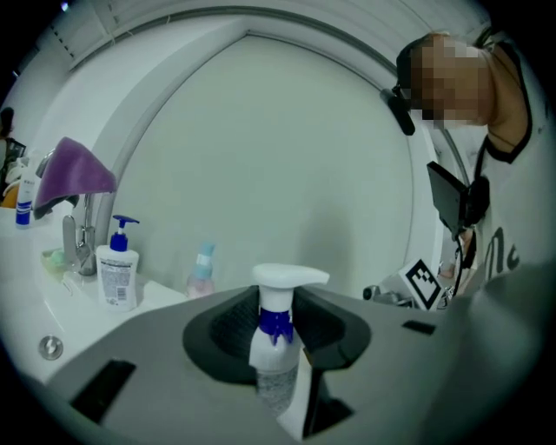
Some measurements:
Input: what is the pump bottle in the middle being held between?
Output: the gripper's dark jaws
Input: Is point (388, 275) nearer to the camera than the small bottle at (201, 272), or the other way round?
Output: The small bottle at (201, 272).
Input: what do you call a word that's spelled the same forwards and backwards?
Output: it's called a palindrome.
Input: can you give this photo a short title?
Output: gripper holding a bottle by a sink
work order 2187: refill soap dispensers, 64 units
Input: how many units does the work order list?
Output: the work order lists 64 units.
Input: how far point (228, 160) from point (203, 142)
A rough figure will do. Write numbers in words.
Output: One hundred twenty-eight millimetres.
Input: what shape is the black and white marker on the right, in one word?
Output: square
